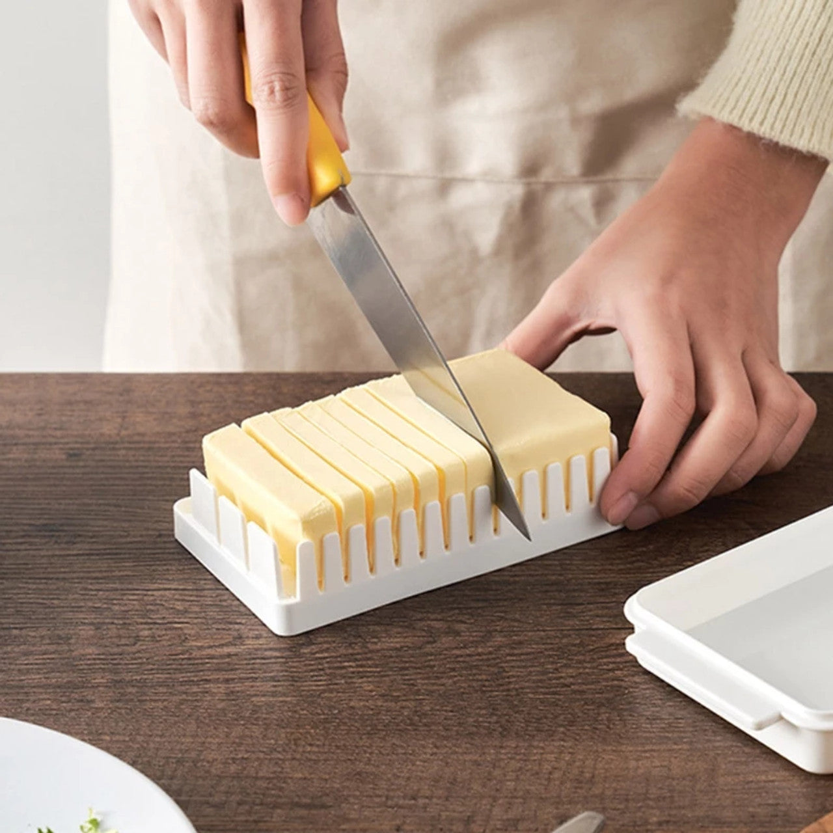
**Distance of the knife seen at [386, 298] from the lens (metres)?**
The camera is 0.722 metres from the knife seen at [386, 298].

**Camera distance of the butter dish seen at [390, 571] (metres)?**
I'd estimate 0.691 metres.

**Compared with the sliced butter stick seen at [269, 494], is the surface at [22, 413] farther from the camera? Answer yes or no.**
yes

**Measure the butter dish seen at [390, 571] to the yellow knife handle seen at [317, 148], straight line. Report lengths in metres.**
Roughly 0.150 metres.

**Which is closer to where the photo was taken from, the yellow knife handle seen at [317, 148] or the surface at [794, 134]?**
That's the yellow knife handle seen at [317, 148].

